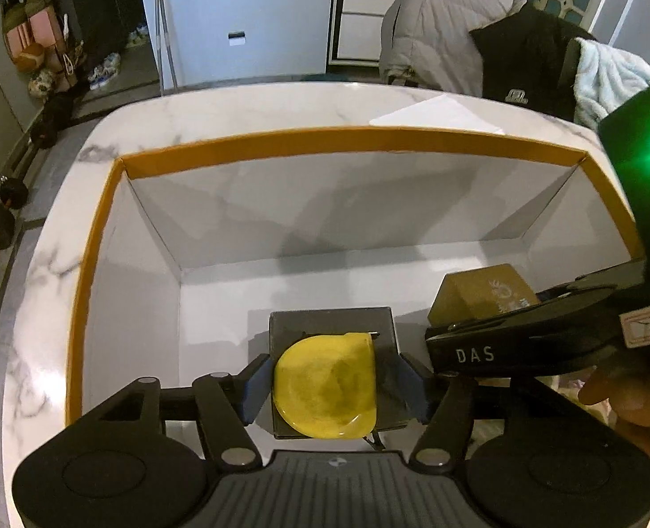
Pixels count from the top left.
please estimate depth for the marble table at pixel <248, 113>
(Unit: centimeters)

31 centimeters

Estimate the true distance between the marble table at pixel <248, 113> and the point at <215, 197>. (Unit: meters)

0.20 meters

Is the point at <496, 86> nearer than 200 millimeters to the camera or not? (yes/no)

no

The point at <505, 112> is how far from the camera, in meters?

0.34 meters

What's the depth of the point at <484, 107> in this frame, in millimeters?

338 millimeters

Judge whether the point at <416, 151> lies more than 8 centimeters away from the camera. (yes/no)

yes

